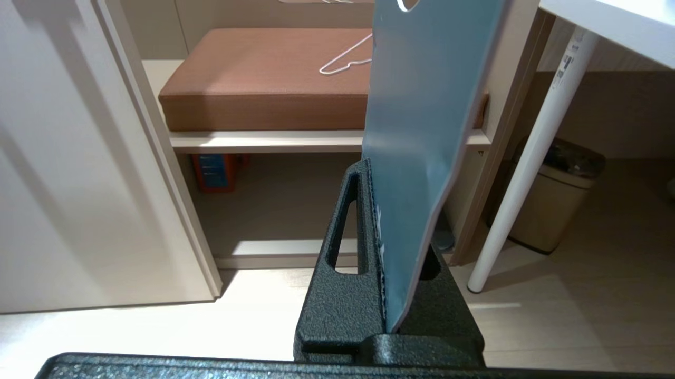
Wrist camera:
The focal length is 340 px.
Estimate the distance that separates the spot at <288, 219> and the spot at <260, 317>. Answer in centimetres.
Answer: 29.5 cm
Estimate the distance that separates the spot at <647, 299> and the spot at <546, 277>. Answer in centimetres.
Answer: 25.9 cm
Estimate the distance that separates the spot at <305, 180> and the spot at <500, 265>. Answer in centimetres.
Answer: 65.5 cm
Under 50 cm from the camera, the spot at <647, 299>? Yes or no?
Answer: no
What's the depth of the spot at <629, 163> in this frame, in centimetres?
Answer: 135.6 cm
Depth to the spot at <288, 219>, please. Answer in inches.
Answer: 40.9 in
